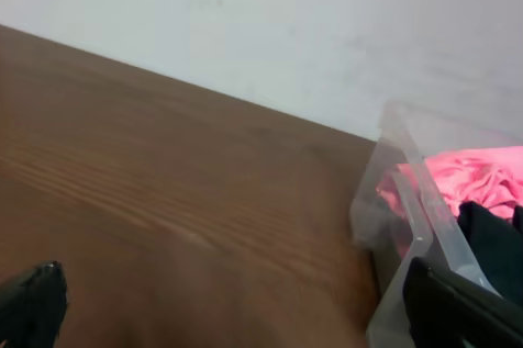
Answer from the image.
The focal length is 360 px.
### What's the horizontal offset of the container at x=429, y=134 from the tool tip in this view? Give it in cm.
Compared with the fingertips, the container at x=429, y=134 sits off to the side by 22.2cm right.

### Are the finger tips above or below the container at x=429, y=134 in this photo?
In the photo, the finger tips are below the container at x=429, y=134.

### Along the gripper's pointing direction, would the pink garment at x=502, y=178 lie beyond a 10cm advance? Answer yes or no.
Yes

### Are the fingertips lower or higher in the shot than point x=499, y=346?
The fingertips are higher in the shot.

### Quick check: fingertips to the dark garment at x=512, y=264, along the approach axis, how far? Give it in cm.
Moving straight along its axis, the tool tip reaches the level of the dark garment at x=512, y=264 after 11.0cm.

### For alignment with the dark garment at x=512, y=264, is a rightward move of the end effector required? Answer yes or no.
Yes

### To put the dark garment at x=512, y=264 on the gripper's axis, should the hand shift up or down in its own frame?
In the gripper's frame, pointing straight at the dark garment at x=512, y=264 requires the gripper to move down.

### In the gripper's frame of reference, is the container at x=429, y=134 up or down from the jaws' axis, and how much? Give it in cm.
The gripper's vertical error to the container at x=429, y=134, expressed in its own frame, is 8.2cm down.

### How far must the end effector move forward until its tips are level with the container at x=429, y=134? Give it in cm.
The approach depth from the fingertips to the container at x=429, y=134 is about 28.6cm.

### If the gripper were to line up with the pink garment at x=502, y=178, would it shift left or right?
To reach the pink garment at x=502, y=178, the hand has to go right.

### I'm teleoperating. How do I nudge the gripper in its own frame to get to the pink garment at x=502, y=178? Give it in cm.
Measured from the fingertips in gripper coordinates, the pink garment at x=502, y=178 lies 24.3cm right, 8.6cm down and 19.8cm forward.

